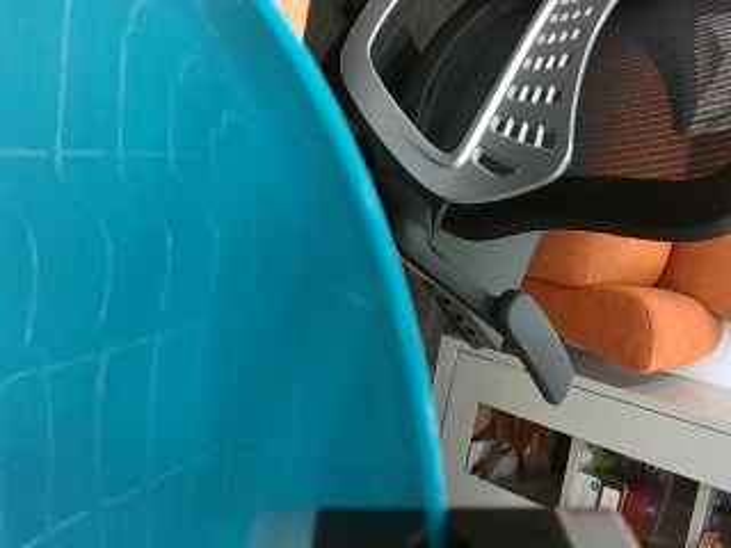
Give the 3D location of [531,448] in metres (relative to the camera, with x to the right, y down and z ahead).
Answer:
(0.454, 0.520, 2.070)

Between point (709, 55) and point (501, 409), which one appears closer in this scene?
point (709, 55)

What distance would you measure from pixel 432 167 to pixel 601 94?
0.211 meters

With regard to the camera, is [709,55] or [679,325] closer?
[709,55]

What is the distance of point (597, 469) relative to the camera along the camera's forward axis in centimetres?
185.6

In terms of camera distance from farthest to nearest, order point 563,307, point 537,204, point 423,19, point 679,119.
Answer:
point 563,307 → point 423,19 → point 537,204 → point 679,119

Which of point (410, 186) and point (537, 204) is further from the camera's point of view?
point (410, 186)

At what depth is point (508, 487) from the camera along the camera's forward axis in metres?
2.044

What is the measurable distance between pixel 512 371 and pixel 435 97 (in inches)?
42.07

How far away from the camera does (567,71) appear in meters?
0.781

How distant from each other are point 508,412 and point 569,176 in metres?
1.234

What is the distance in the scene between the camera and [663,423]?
5.366 ft

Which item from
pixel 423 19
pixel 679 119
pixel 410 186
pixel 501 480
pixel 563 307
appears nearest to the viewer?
pixel 679 119

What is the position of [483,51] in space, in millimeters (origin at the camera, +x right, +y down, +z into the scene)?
(155, -325, 1029)

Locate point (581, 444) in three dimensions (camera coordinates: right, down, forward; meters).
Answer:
(0.519, 0.437, 1.790)

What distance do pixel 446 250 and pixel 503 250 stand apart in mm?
170

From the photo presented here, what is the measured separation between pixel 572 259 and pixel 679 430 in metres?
0.459

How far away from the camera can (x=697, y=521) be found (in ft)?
5.295

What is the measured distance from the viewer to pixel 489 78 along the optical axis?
3.322 ft

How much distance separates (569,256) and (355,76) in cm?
91.3

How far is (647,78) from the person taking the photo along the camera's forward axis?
0.750m

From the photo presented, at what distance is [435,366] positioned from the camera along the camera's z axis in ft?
6.601

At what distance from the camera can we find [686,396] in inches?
69.26
